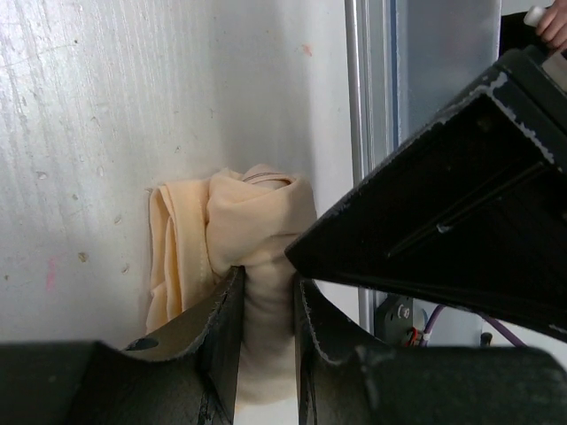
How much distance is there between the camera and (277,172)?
15.2 centimetres

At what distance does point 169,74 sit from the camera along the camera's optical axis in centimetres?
12.9

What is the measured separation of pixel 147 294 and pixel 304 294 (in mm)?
62

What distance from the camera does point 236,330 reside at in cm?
11.4

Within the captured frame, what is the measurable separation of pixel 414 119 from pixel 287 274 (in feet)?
0.83

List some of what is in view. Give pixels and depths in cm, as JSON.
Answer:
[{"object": "pale tan underwear", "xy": [258, 221], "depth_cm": 12.5}]

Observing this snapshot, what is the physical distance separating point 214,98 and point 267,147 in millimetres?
39

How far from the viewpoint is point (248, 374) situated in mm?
142

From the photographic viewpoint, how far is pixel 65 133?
4.06 inches

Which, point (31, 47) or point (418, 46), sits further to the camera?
point (418, 46)

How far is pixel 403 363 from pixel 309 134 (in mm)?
182

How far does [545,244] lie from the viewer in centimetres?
8.8

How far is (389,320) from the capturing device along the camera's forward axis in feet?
1.00

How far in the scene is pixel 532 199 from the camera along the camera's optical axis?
0.279 feet

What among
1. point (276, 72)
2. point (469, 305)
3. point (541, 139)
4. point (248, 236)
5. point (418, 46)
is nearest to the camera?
point (541, 139)

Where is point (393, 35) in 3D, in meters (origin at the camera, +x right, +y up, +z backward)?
(0.085, 0.146, -0.278)

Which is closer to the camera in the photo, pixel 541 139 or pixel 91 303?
pixel 541 139

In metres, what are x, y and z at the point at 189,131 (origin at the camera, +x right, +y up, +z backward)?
(-0.040, 0.034, -0.138)
